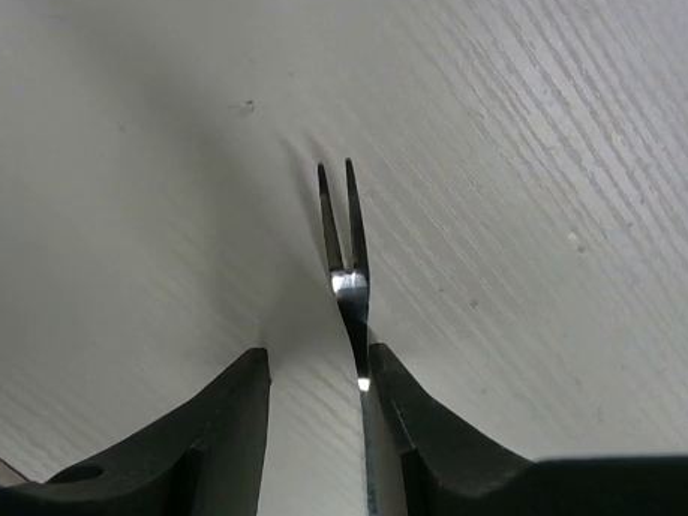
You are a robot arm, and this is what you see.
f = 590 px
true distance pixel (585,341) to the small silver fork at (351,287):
0.062 m
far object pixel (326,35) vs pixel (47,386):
Pixel (47,386)
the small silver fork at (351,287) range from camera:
0.145 m
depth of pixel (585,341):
0.152 m
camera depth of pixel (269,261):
0.142 m
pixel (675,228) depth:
0.142 m
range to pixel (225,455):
0.092 m
